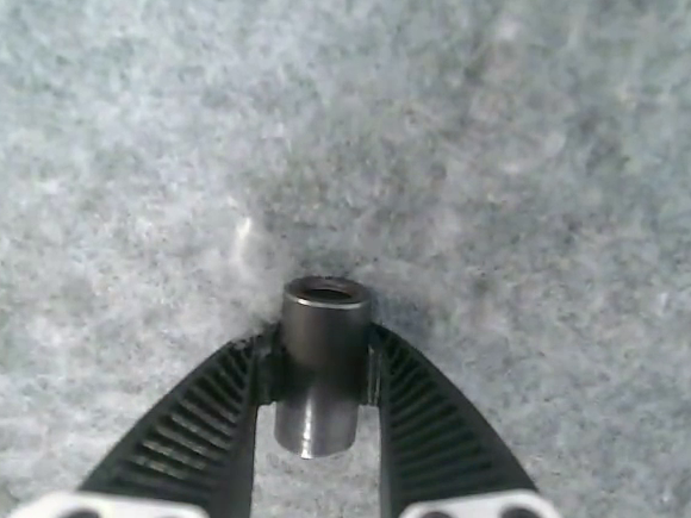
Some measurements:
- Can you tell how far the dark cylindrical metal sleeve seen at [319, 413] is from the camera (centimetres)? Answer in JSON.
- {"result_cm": 11.1}
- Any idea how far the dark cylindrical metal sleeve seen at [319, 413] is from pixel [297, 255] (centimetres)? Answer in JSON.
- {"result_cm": 3.3}
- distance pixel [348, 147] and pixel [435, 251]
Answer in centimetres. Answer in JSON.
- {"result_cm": 2.8}
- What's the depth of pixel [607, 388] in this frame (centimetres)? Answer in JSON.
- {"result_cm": 12.2}
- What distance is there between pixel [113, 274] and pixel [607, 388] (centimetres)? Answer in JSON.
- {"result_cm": 11.3}
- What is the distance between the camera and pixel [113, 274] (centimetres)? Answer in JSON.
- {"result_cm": 11.9}
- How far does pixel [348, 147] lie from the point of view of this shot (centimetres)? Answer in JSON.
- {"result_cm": 10.7}
